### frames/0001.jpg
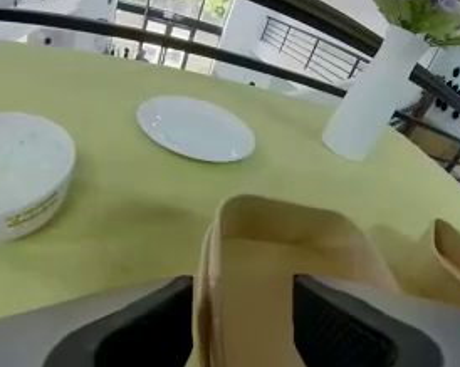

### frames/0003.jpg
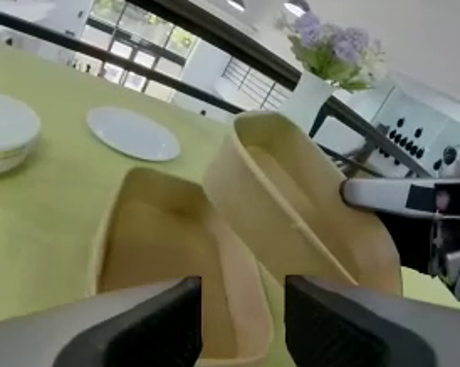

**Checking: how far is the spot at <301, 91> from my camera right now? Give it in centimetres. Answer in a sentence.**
The spot at <301, 91> appears at a camera distance of 46.8 centimeters.

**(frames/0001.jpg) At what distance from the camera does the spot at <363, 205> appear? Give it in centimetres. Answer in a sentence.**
From the lens, the spot at <363, 205> is about 31.8 centimeters away.

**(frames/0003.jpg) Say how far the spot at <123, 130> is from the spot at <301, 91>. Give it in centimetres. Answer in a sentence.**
Between the spot at <123, 130> and the spot at <301, 91>, the distance is 33.8 centimeters.

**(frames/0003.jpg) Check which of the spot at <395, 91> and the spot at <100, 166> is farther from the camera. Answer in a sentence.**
From the camera's viewpoint, the farther of the spot at <395, 91> and the spot at <100, 166> is the spot at <395, 91>.

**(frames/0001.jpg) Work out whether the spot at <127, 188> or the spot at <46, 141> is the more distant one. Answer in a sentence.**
In terms of distance to the camera, between the spot at <127, 188> and the spot at <46, 141> the larger belongs to the spot at <127, 188>.

